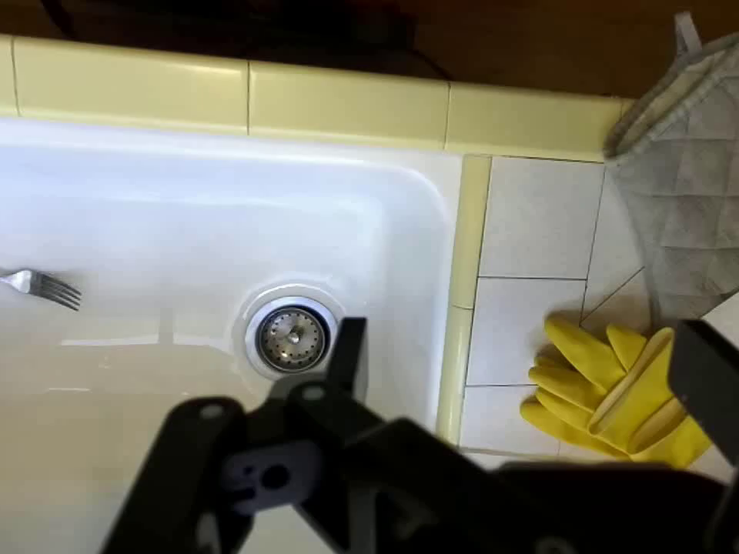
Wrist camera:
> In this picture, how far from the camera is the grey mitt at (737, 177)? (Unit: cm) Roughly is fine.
Close to 45 centimeters.
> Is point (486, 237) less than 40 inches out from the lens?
yes
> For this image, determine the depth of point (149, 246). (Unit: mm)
Around 636 millimeters.
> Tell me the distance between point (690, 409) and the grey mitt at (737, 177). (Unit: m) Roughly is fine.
0.40 meters or so.
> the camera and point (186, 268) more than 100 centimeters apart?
no
